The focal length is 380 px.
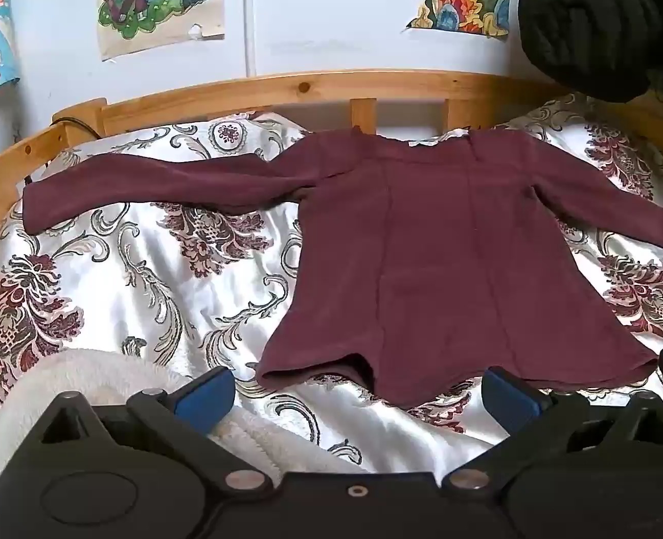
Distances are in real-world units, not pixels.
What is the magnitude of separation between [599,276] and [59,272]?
2.008 ft

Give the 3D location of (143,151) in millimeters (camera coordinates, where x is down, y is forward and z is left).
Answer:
(-168, 480, 269)

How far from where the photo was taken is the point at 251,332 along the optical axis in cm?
36.1

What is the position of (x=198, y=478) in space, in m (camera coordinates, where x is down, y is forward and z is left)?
(0.037, 0.058, 0.024)

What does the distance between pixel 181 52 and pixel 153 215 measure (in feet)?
1.332

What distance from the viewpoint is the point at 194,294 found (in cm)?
37.3

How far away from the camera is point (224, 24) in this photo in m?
0.586

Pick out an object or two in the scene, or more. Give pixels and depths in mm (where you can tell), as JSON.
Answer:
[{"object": "white fleece cloth", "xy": [93, 385]}, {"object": "patterned bedspread", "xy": [150, 283], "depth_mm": 341}, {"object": "black padded garment", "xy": [650, 7]}, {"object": "wooden bed rail", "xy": [303, 86], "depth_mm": 620}]

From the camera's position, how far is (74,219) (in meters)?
0.372

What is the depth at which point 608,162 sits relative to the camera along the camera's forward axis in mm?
479

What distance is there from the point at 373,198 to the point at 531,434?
1.527ft

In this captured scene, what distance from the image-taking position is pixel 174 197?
0.431 metres

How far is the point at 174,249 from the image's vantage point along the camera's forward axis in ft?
1.291

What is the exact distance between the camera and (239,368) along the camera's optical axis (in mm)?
319

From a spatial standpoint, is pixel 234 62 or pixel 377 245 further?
pixel 234 62

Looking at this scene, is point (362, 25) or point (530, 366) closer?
point (530, 366)

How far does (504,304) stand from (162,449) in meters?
0.352
